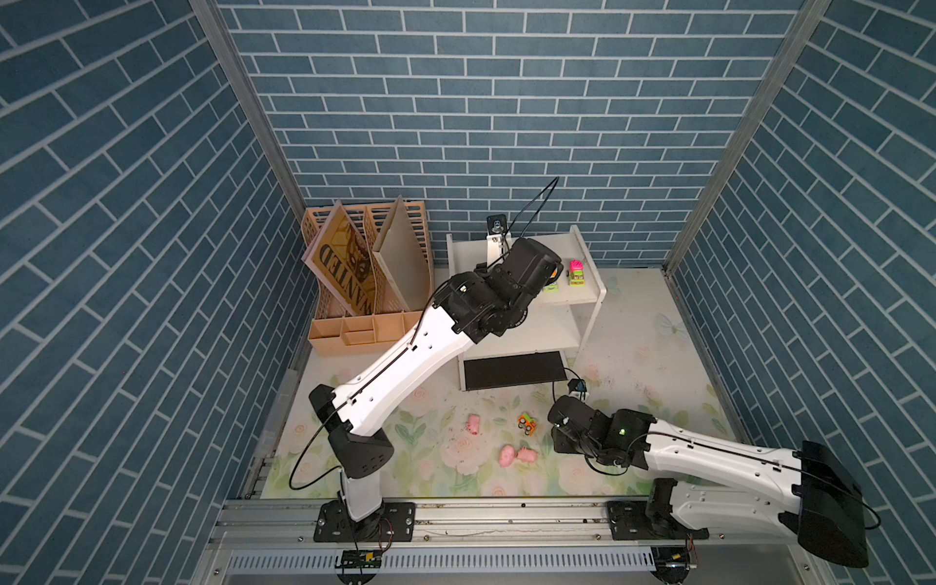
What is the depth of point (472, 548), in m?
0.73
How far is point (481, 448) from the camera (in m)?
0.85
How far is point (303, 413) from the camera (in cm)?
91.3
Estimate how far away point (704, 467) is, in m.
0.49
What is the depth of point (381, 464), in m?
0.50
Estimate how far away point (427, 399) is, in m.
0.93
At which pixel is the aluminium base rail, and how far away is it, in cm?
(238, 526), 76.1 cm
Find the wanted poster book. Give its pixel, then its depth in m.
(340, 253), 0.945 m
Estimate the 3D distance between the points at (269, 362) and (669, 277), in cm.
129.3
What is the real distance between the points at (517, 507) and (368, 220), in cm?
82.9
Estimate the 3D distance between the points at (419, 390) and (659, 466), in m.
0.59
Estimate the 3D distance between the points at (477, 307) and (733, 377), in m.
0.89
